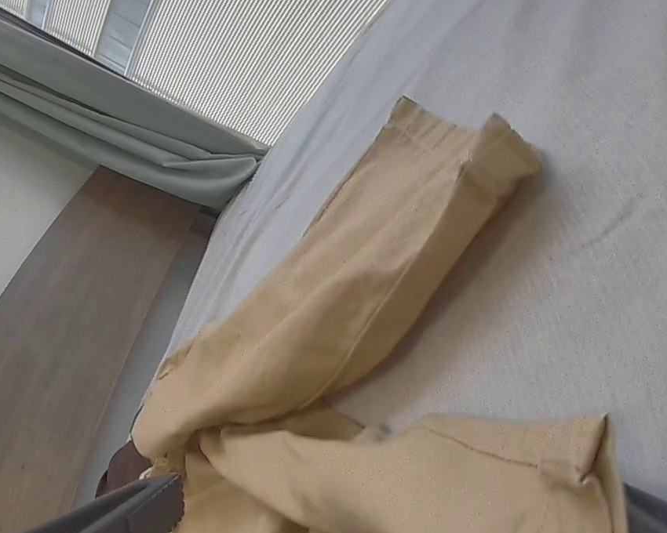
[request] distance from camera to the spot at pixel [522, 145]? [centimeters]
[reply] 13.4
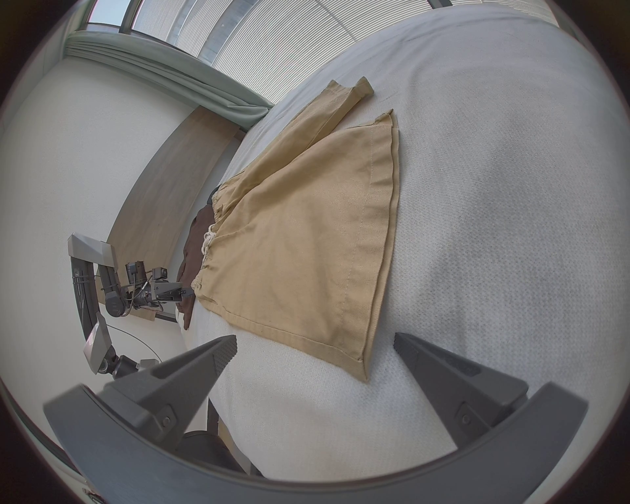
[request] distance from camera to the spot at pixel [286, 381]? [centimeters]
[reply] 12.5
